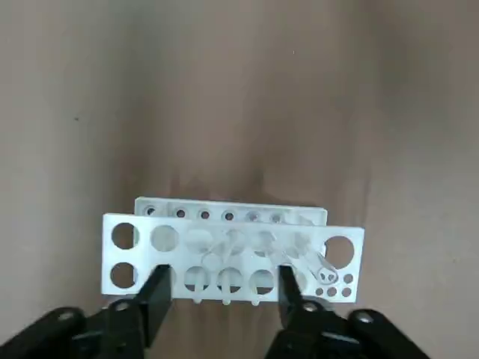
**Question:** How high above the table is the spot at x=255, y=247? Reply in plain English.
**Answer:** Relative to the table, the height of the spot at x=255, y=247 is 9.7 centimetres.

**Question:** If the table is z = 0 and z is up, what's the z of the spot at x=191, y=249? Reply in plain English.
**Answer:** Relative to the table, the height of the spot at x=191, y=249 is 9.7 centimetres.

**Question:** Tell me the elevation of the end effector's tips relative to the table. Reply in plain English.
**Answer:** To bring its tips level with the table, the hand must descend 18.5 centimetres.

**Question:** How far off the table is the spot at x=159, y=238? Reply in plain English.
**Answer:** Relative to the table, the height of the spot at x=159, y=238 is 9.3 centimetres.

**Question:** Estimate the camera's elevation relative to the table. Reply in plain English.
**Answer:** The camera is 33.5 centimetres above the table.

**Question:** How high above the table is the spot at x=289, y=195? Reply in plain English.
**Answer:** Measured up from the table, the spot at x=289, y=195 is at 0.0 centimetres.

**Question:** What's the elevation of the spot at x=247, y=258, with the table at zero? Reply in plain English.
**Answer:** Measured up from the table, the spot at x=247, y=258 is at 9.8 centimetres.

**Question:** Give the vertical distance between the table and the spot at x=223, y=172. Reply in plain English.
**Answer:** The spot at x=223, y=172 is 0.0 centimetres above the table.

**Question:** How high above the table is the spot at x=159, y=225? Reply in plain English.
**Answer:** Measured up from the table, the spot at x=159, y=225 is at 9.6 centimetres.

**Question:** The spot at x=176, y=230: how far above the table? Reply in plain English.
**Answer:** Relative to the table, the height of the spot at x=176, y=230 is 9.7 centimetres.

